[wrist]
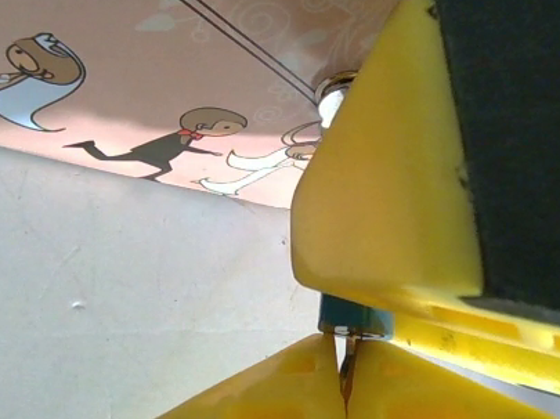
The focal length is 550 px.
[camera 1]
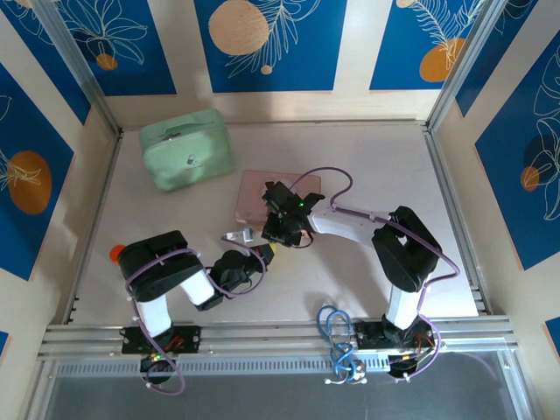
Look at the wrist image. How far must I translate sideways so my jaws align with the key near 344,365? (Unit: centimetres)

0.1 left

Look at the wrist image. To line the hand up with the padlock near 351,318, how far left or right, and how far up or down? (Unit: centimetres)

0.0 right, 1.3 up

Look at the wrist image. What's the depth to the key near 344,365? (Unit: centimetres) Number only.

8.1

